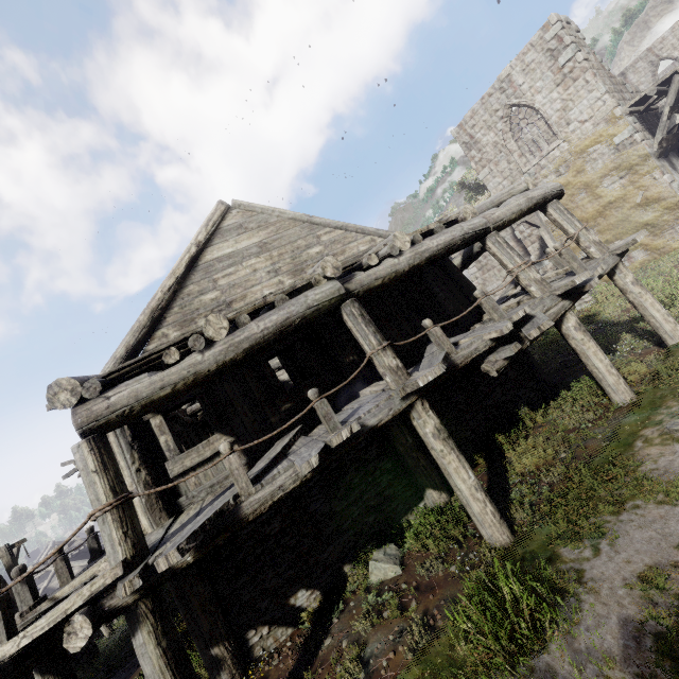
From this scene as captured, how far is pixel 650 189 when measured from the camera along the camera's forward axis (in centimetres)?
1420

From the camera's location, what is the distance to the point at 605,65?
15.4 m

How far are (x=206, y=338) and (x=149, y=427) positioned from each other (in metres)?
2.56

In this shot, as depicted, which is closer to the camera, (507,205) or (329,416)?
(329,416)

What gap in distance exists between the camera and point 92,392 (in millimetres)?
4832

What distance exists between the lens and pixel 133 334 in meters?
7.39

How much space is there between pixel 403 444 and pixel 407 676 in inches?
151

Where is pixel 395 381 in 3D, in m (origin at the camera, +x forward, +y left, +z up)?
(5.82, -0.95, -0.72)

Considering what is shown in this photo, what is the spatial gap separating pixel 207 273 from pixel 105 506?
18.0 ft

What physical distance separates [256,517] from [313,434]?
2.04 meters

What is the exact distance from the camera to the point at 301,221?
9.30 meters

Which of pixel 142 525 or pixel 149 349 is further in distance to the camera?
pixel 149 349

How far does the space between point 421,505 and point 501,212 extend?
6.92m

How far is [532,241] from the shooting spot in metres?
18.5

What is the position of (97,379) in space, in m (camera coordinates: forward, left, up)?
(5.02, 3.59, -0.59)

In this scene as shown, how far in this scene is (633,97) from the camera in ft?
52.4

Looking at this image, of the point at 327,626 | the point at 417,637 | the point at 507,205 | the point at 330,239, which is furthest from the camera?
the point at 330,239

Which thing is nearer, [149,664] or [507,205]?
[149,664]

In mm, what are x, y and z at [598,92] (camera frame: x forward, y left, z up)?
(14227, -10870, 10336)

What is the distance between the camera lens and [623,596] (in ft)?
11.3

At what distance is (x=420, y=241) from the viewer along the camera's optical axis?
289 inches

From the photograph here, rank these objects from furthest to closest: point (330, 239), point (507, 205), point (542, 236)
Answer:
point (542, 236), point (330, 239), point (507, 205)

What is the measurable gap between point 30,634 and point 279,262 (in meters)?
7.55
